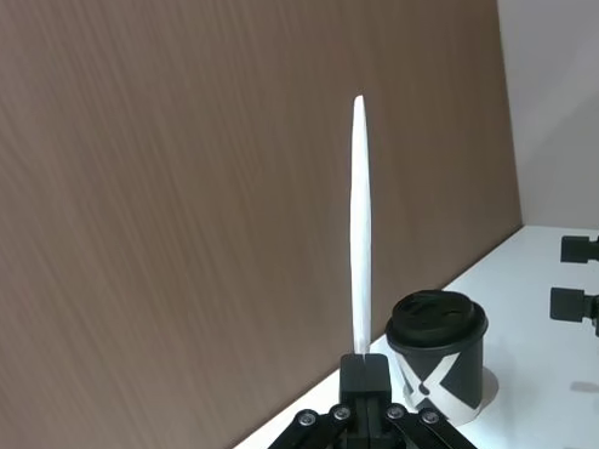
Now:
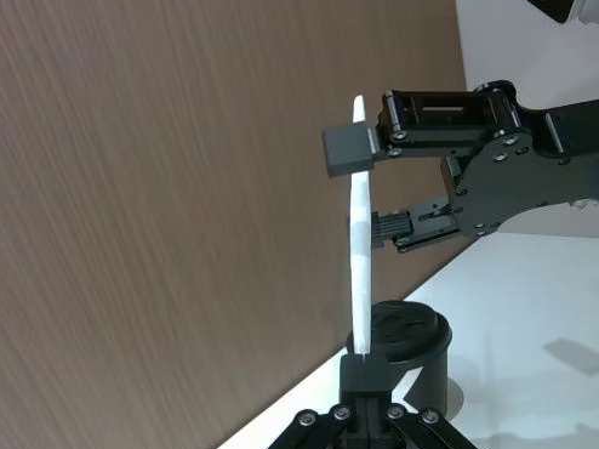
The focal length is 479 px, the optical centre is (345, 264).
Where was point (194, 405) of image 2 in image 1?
[241, 384]
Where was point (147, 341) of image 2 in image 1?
[199, 322]
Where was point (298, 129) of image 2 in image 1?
[342, 122]
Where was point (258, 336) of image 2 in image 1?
[301, 321]
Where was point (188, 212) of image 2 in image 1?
[238, 203]
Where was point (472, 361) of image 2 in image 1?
[508, 350]
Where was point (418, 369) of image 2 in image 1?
[455, 355]
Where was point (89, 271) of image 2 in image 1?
[149, 256]
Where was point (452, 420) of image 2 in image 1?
[487, 406]
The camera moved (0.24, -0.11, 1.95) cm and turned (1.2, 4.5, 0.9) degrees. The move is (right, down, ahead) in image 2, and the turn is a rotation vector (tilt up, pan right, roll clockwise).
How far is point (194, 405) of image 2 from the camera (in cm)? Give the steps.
Same point in image 1: (241, 384)
Lens distortion: small
Corrected for the turn = (241, 384) rotated by (-1.2, -4.5, -0.9) degrees = (202, 399)
Shift in x = 202 − 194 = 8 px, too small to triangulate
Depth by eye ≈ 45.2 cm
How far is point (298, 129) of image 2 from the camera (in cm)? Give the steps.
Same point in image 1: (342, 122)
Lens distortion: small
Corrected for the turn = (342, 122) rotated by (-1.2, -4.5, -0.9) degrees = (302, 133)
Shift in x = 302 − 298 = 4 px, too small to triangulate
Depth by eye ≈ 51.1 cm
